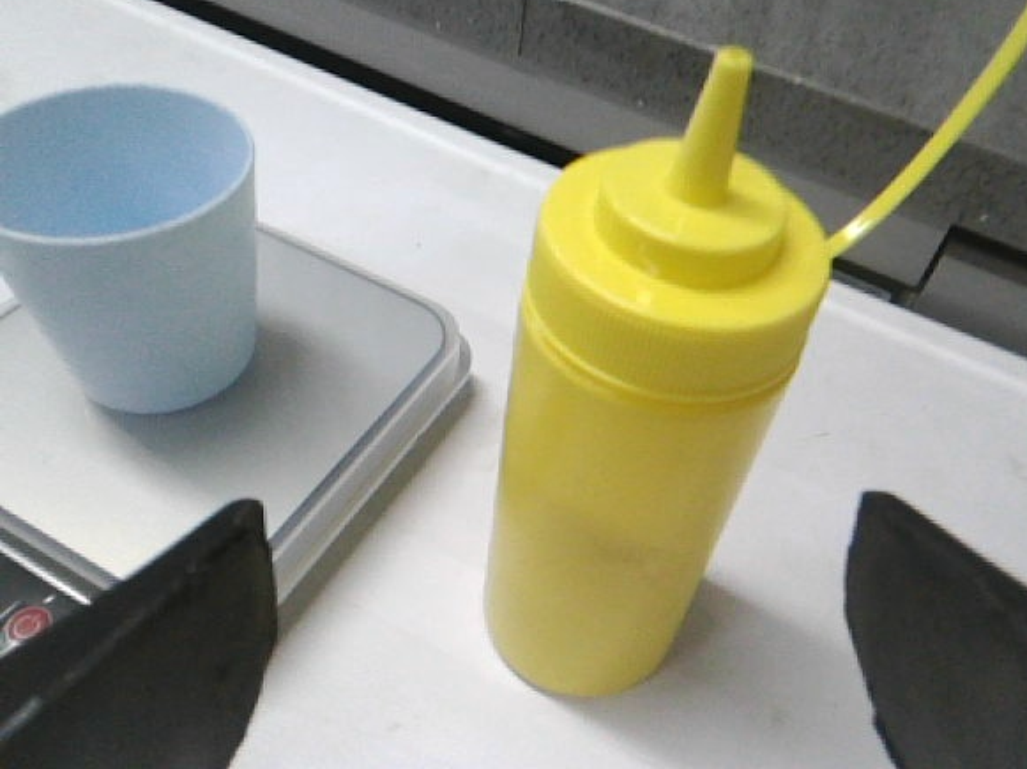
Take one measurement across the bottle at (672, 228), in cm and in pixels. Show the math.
Physical span ≈ 5.9 cm
Edge pixels: (574, 163), (810, 319)
Span in pixels = √((810 - 574)² + (319 - 163)²) = 283 px
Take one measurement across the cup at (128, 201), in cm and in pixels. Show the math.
Physical span ≈ 10.0 cm
Edge pixels: (128, 85), (128, 411)
Span in pixels = 411 - 85 = 326 px
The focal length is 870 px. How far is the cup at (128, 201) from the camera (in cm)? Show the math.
Distance = focal length · physical span / span in pixels = 870 · 10.0 / 326 = 26.7 cm
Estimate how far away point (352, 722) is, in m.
0.26
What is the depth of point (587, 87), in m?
0.44
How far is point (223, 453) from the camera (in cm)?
27.4
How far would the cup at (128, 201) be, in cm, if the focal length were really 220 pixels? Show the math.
Distance = focal length · physical span / span in pixels = 220 · 10.0 / 326 = 6.7 cm
